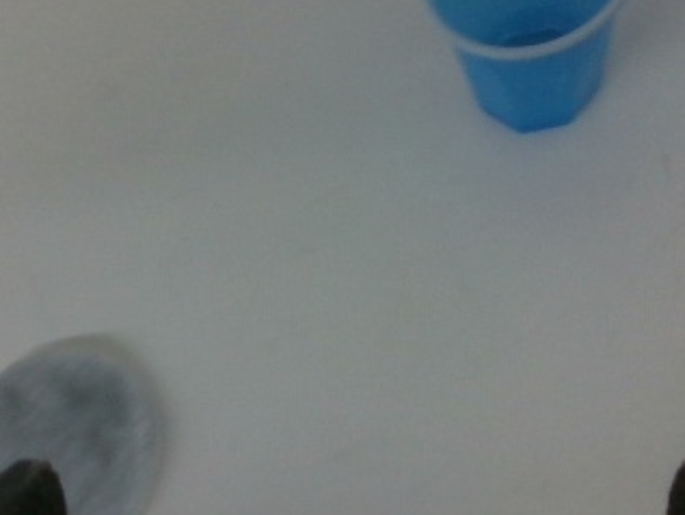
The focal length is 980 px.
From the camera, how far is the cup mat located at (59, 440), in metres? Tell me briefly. Around 0.387 m.
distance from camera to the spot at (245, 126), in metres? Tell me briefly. About 0.427 m.
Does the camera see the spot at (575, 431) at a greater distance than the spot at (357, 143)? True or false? false
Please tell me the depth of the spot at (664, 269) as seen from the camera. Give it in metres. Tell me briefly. About 0.364 m from the camera.
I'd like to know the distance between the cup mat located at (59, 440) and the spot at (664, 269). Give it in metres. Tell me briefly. Around 0.242 m.
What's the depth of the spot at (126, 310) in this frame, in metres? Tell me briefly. It's roughly 0.407 m from the lens.
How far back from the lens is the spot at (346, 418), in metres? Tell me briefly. Approximately 0.370 m.
